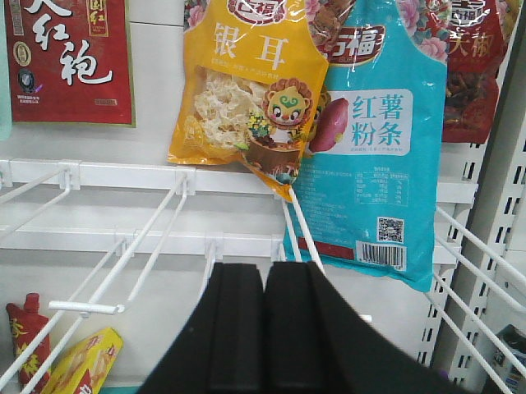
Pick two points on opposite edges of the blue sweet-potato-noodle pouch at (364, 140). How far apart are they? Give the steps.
Actual size ≈ 13.8 cm
Opposite edges: (309, 137), (440, 146)
Size in pixels = √((440 - 309)² + (146 - 137)²) = 131 px
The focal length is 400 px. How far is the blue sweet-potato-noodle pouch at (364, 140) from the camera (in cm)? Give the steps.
Depth = focal length · actual size / size in pixels = 400 · 13.8 / 131 = 42.1 cm
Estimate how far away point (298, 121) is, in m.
0.459
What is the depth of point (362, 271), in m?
0.492
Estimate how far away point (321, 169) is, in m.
0.476
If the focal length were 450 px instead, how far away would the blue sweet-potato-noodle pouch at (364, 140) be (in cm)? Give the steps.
Depth = focal length · actual size / size in pixels = 450 · 13.8 / 131 = 47.4 cm
